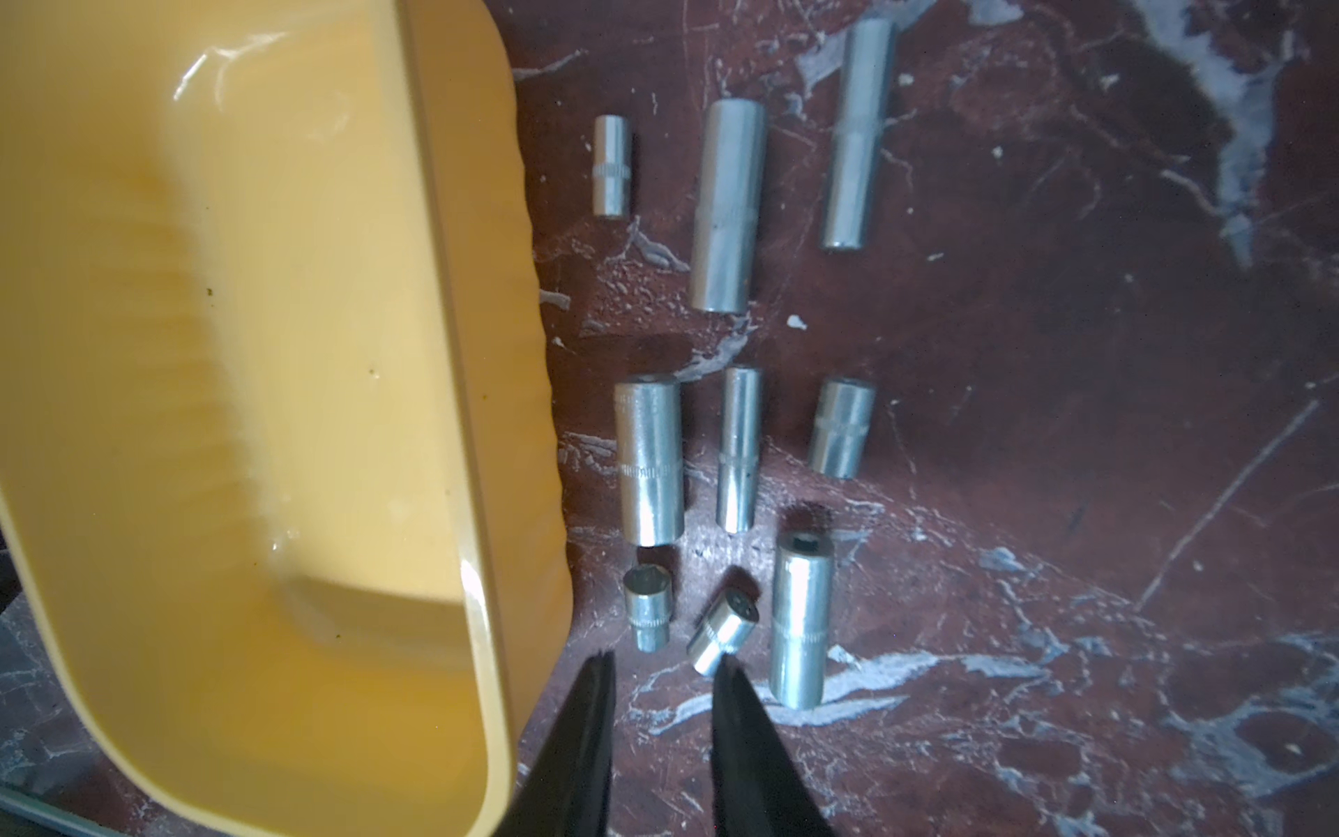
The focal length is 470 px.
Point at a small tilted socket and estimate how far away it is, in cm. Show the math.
Pixel: (720, 632)
Opposite edges: (697, 671), (746, 595)
Apparent size = sqrt((746 - 697)^2 + (671 - 595)^2) = 90 px
Physical size: about 2.8 cm
Depth = focal length * physical size / apparent size = 470 * 2.8 / 90 = 14.6 cm
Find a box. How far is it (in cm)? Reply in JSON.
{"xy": [321, 349], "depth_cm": 17.6}
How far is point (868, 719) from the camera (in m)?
0.157
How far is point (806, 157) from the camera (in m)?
0.128
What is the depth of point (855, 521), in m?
0.144
